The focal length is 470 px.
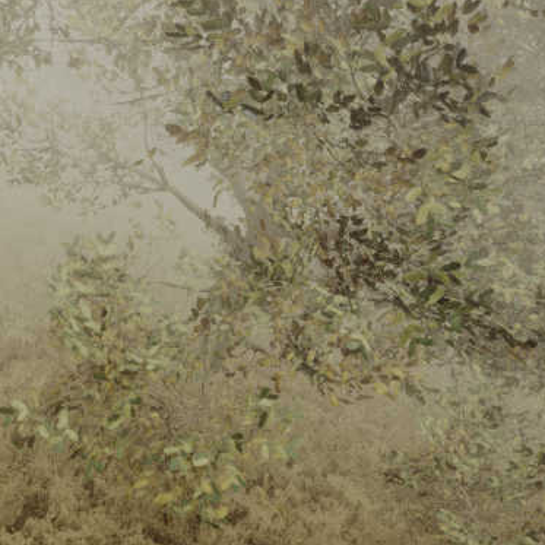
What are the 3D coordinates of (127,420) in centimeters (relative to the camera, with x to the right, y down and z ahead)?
(-238, 242, 727)

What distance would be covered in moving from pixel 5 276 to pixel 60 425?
7.81 metres

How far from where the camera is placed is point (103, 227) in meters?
17.5

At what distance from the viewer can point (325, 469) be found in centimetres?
823

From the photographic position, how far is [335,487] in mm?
7598

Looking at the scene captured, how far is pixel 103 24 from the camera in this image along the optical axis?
5555 mm

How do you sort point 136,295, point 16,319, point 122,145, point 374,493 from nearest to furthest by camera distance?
point 136,295
point 374,493
point 16,319
point 122,145

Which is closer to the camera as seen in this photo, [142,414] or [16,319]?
[142,414]

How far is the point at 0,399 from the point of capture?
736 cm

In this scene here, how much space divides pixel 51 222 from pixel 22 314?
7335 millimetres

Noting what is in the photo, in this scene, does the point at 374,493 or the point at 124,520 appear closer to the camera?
the point at 124,520

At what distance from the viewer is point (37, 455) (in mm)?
6092

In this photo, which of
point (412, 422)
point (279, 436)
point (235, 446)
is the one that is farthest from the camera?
point (412, 422)

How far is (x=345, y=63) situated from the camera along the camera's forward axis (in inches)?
159

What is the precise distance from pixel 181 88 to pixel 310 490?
22.4 feet

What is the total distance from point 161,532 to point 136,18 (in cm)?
668

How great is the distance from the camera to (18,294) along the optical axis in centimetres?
1002

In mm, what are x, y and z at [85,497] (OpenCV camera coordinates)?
(-2652, 3188, 6159)

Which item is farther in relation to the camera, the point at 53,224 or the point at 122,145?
the point at 122,145

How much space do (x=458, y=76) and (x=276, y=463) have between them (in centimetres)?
639

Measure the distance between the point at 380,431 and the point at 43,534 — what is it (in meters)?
6.70

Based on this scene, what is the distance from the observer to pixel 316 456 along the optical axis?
832cm

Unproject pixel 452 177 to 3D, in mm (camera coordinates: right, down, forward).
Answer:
(1194, -629, 3381)
